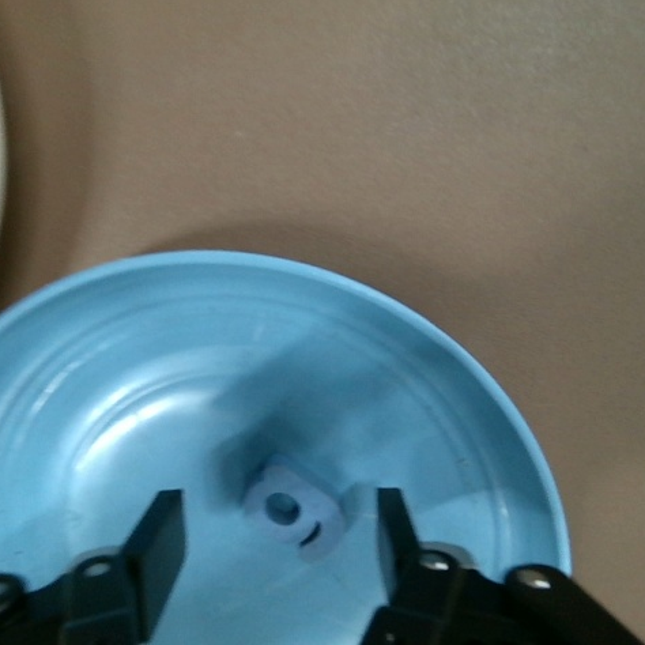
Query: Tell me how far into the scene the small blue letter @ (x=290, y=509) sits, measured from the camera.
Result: about 167 mm
